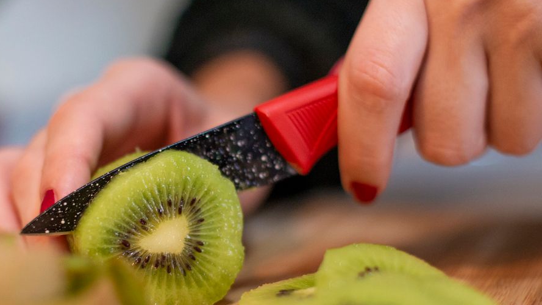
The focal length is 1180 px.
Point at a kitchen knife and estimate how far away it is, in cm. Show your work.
Pixel: (237, 149)
Edges: (21, 230), (408, 105)
Size in pixels = sqrt((408 - 21)**2 + (230 - 105)**2) = 407 px
True size ~ 12.5 cm
Depth = focal length * true size / size in pixels = 1180 * 12.5 / 407 = 36.2 cm
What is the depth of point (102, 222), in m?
0.331
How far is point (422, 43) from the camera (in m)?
0.364
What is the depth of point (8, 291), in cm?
27.4
